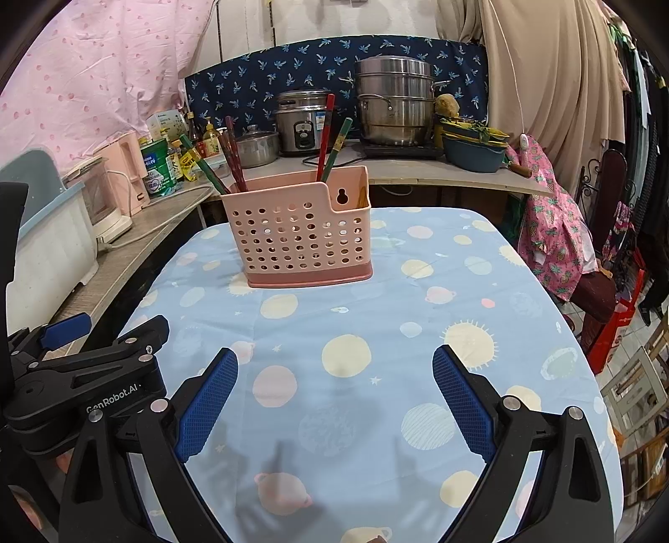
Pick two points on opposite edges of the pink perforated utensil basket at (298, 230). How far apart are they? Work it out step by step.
Actual span ≈ 16.0 cm
Edge pixels: (293, 173), (304, 286)
Apparent span = sqrt((304 - 293)^2 + (286 - 173)^2) = 114 px
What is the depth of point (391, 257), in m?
0.401
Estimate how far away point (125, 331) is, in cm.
31.6
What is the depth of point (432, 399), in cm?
21.7
